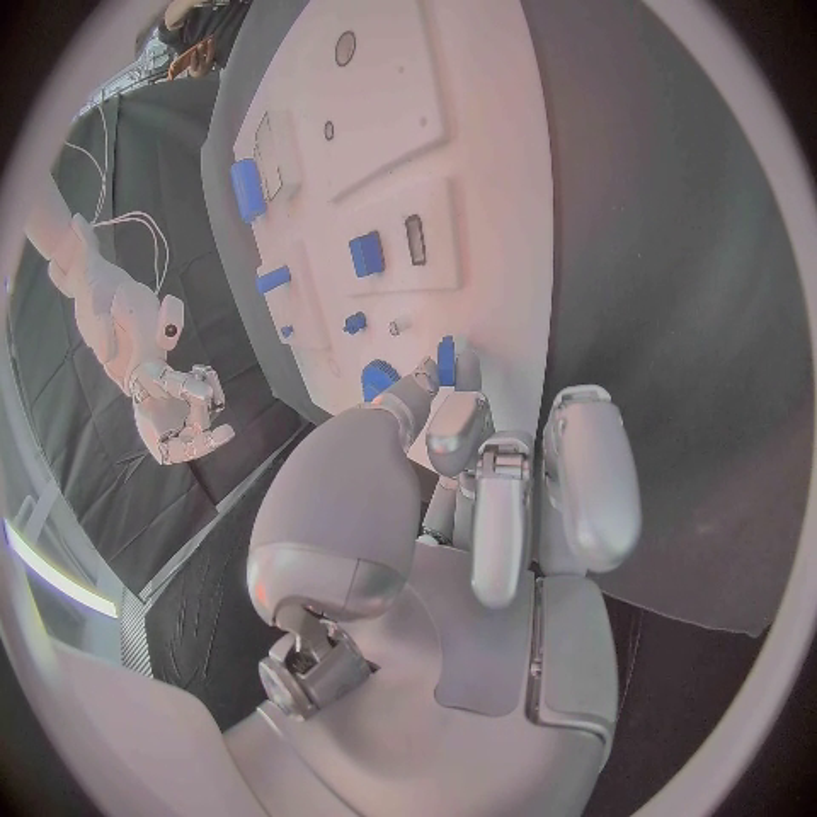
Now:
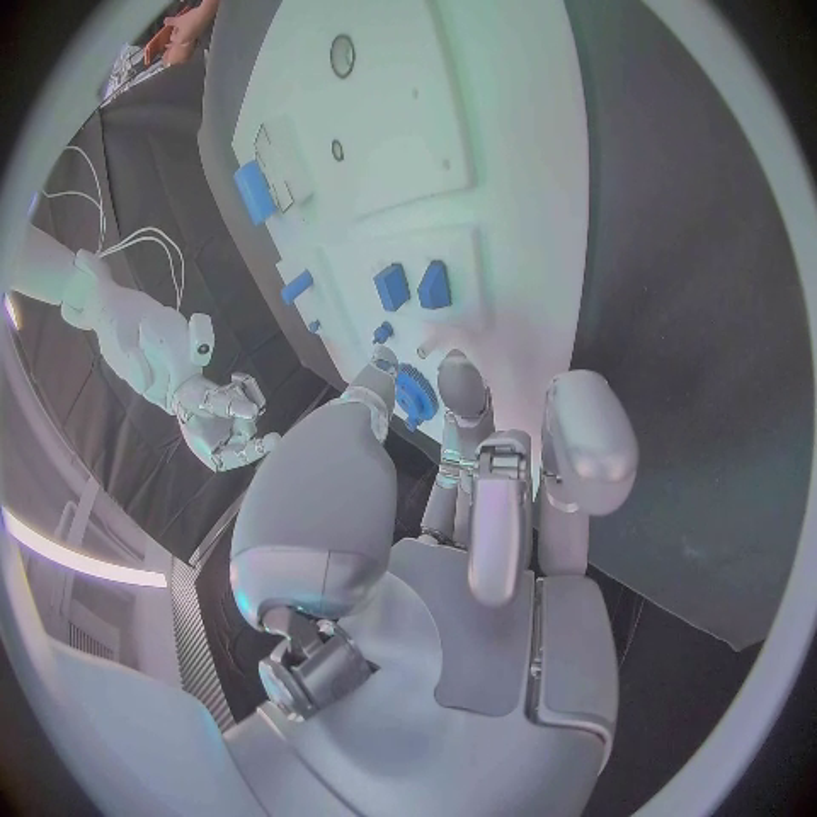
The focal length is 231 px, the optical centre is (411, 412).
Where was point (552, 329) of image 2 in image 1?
[528, 268]
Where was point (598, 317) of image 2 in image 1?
[573, 248]
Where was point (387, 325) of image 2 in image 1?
[360, 315]
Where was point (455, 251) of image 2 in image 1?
[430, 203]
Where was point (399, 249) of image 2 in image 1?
[377, 215]
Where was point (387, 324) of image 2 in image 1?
[360, 314]
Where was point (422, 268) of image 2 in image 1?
[398, 228]
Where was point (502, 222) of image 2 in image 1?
[474, 168]
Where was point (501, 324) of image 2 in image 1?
[476, 277]
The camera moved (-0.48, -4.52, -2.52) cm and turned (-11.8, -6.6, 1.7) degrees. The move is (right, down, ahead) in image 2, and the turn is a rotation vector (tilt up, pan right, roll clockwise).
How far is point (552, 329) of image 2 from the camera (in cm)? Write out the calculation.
Match in image 1: (528, 268)
Lens distortion: too large to triangulate
Estimated depth ≈ 10.5 cm
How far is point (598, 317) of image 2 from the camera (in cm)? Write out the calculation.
Match in image 1: (573, 248)
Lens distortion: too large to triangulate
Estimated depth ≈ 8.7 cm
